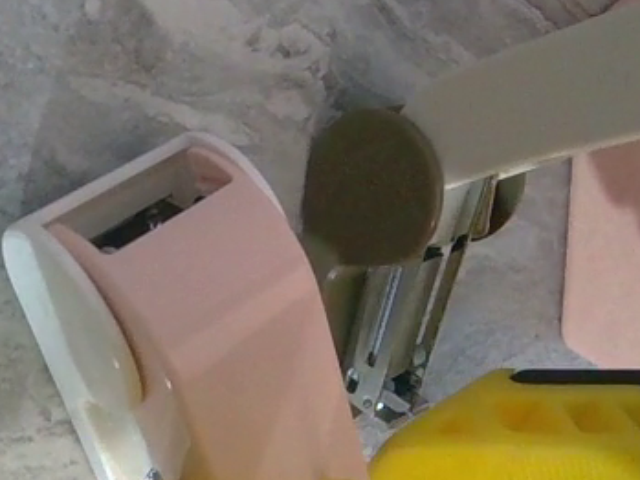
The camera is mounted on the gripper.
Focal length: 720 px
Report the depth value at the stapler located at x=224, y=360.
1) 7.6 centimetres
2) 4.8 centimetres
1

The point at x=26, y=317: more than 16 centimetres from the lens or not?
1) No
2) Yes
1

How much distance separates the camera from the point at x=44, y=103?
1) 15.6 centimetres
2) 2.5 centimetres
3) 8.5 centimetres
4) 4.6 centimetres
3

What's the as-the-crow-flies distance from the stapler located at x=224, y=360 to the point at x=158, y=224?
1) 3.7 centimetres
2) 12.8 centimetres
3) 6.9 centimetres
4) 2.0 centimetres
4

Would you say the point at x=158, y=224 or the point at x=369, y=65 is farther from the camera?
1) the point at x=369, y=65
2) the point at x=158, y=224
1

